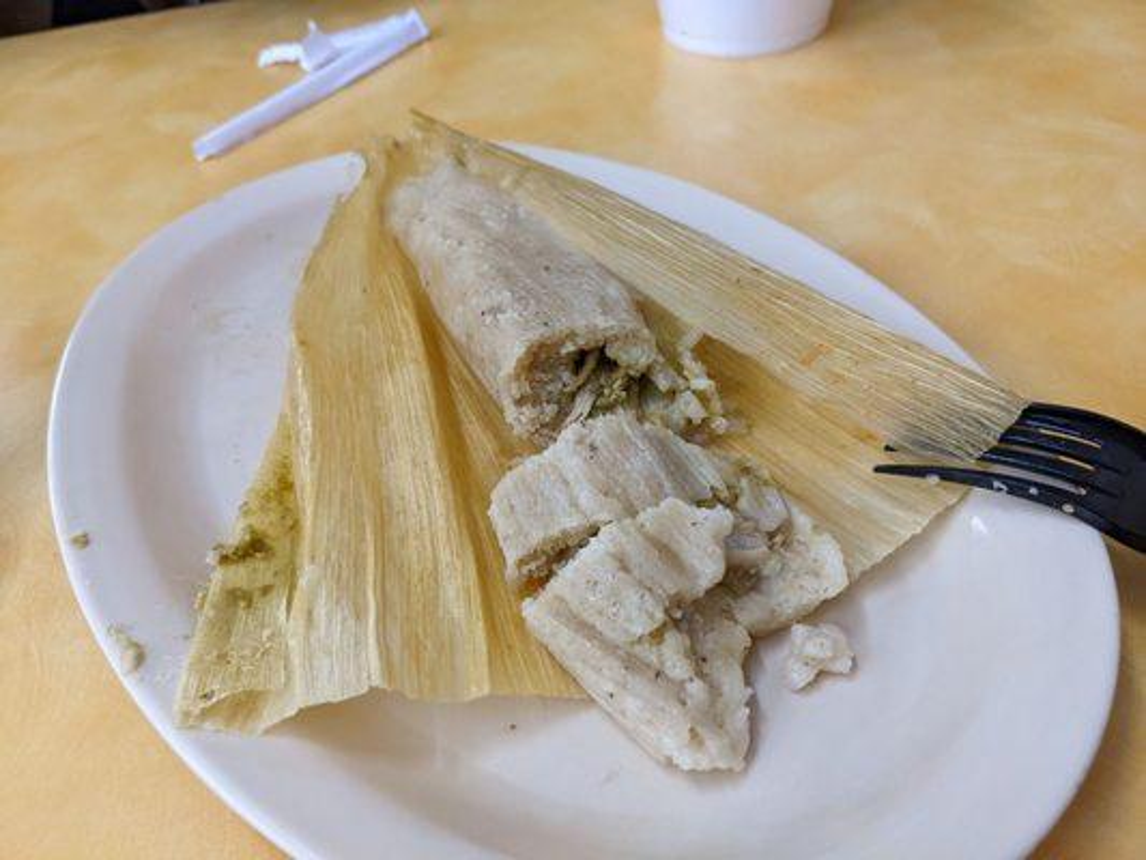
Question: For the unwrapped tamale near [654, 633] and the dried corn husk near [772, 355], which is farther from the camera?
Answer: dried corn husk

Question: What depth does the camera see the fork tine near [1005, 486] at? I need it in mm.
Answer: 333

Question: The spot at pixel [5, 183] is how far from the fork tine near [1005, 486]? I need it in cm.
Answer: 33.5

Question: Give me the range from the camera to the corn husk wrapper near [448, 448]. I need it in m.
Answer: 0.377

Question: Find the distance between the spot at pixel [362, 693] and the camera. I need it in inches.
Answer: 12.7

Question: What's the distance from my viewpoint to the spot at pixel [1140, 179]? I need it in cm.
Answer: 47.7

